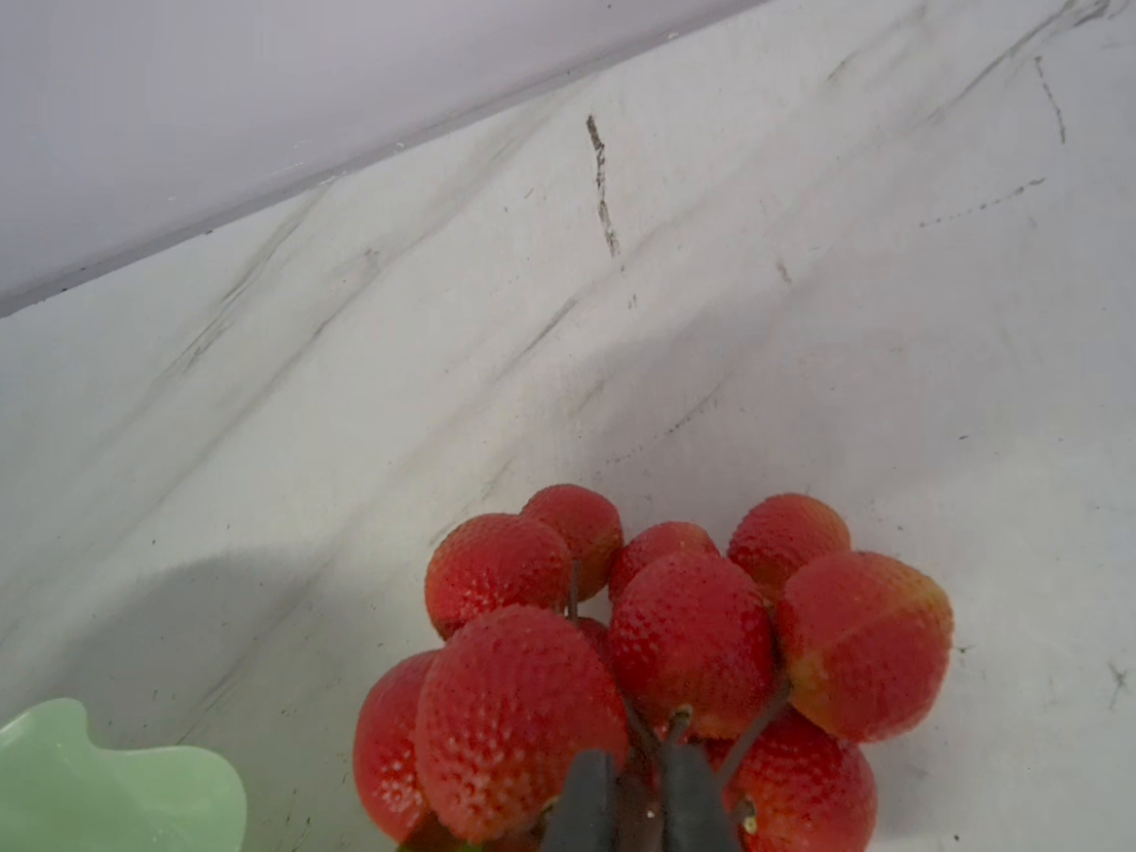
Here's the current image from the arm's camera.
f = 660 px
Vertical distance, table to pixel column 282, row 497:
0 mm
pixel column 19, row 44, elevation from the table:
91 mm
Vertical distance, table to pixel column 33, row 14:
98 mm
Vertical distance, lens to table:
231 mm
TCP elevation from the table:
130 mm
